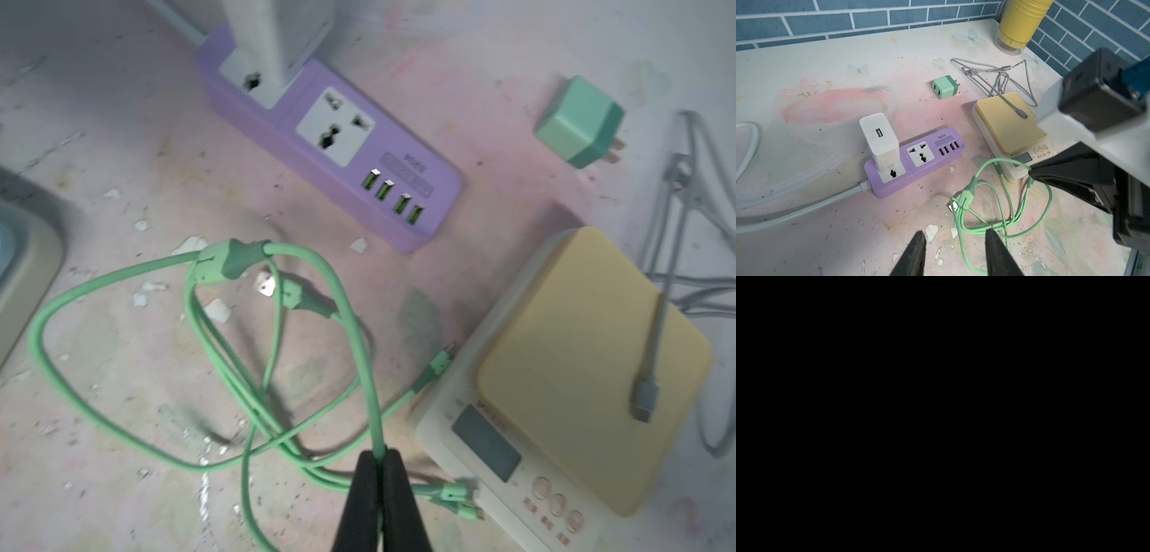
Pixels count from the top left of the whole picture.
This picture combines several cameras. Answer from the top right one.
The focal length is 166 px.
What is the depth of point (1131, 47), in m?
0.477
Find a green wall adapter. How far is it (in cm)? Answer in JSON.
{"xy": [944, 87], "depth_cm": 36.2}
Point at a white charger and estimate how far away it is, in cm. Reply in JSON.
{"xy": [880, 136], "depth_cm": 20.5}
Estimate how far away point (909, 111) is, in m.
0.338
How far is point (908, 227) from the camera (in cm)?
23.4
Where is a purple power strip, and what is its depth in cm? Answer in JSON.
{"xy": [926, 157], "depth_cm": 26.3}
